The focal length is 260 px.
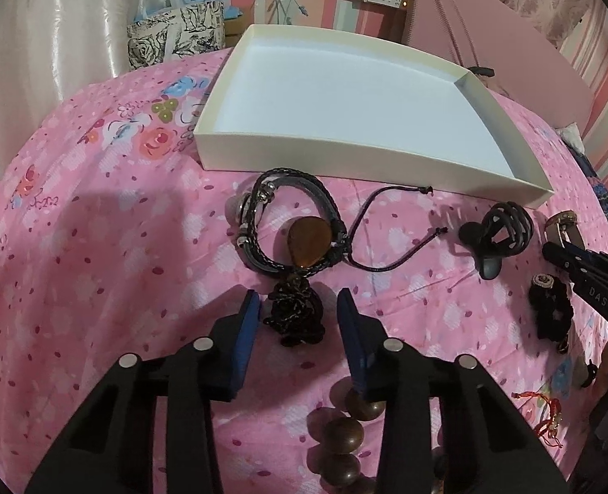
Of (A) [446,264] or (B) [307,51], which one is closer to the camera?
(A) [446,264]

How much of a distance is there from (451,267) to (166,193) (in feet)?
0.621

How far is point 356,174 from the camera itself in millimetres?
165

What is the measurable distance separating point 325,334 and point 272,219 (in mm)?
72

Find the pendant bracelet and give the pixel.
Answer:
(293, 227)

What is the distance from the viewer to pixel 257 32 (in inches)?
9.24

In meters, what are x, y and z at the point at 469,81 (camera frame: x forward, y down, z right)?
(0.264, -0.242, 0.252)

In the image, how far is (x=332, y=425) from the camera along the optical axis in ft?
0.314

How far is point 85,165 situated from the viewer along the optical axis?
5.48 inches

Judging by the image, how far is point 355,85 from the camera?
0.230 m

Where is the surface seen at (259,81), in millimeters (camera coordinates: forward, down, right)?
(215, -165, -43)

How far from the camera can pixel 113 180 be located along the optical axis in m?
0.132

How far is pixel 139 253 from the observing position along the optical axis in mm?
124

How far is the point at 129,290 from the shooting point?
114 mm

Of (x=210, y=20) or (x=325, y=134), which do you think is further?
(x=210, y=20)

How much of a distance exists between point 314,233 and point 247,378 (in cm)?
8.4

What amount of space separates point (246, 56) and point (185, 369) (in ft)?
0.993

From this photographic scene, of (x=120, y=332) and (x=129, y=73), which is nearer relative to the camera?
(x=120, y=332)
